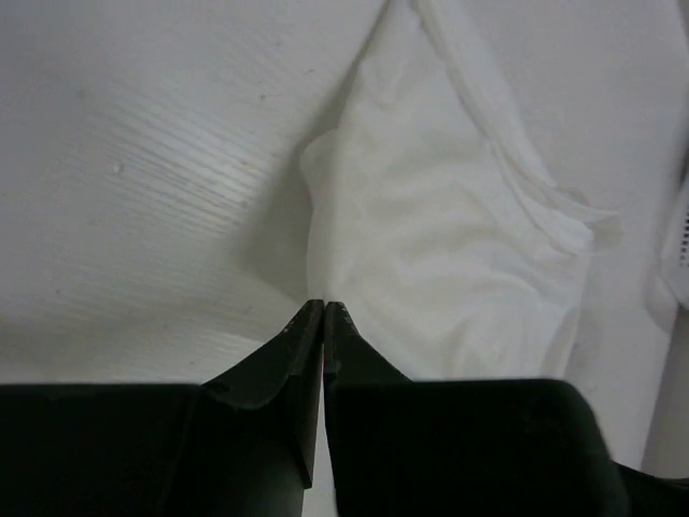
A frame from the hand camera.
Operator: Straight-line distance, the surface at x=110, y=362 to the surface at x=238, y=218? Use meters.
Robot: 0.072
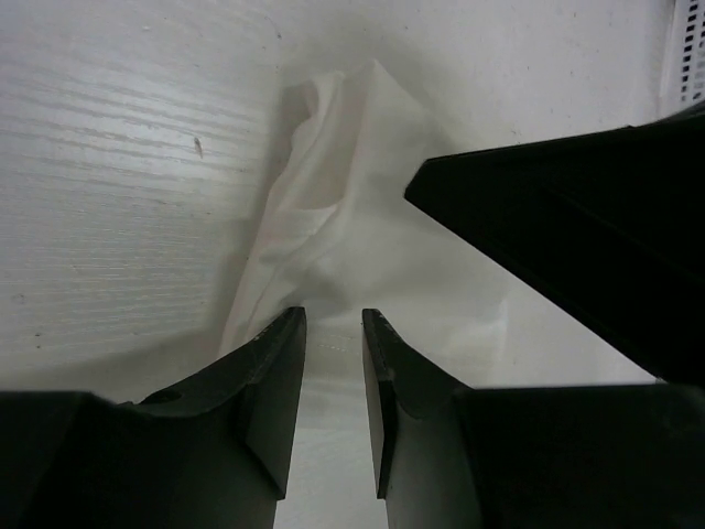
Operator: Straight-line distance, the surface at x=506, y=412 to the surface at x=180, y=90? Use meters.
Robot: 0.131
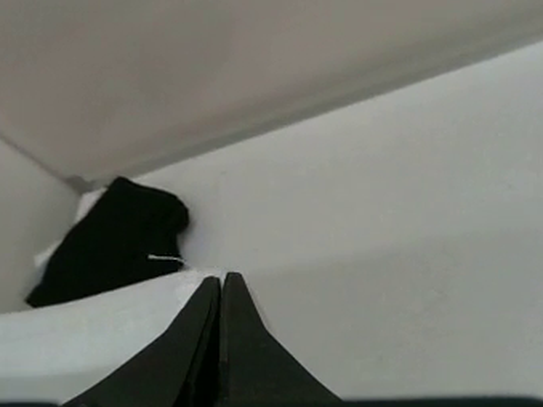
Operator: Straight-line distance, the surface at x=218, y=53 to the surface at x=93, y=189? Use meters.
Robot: 0.407
